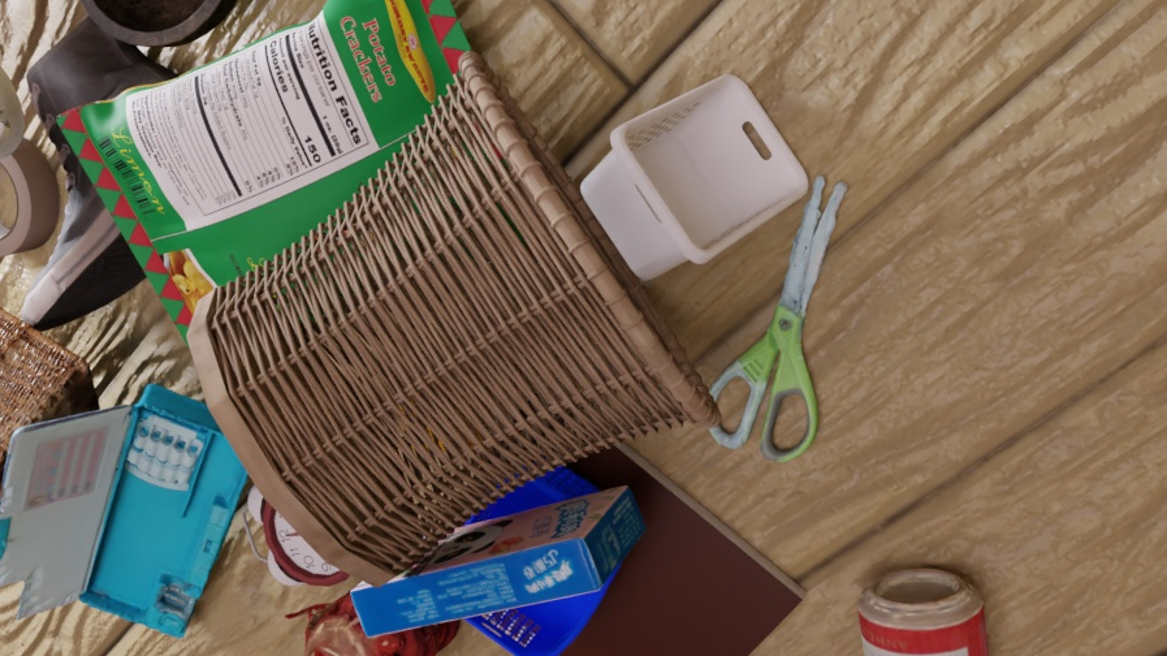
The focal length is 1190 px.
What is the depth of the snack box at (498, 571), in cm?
68.9
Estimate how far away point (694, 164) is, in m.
0.617
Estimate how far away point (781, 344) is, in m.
0.672
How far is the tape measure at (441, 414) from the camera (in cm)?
80.2
